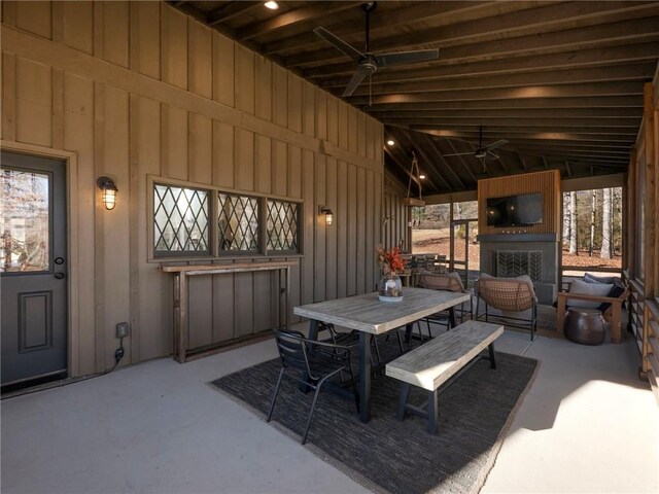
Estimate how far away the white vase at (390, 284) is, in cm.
349.0
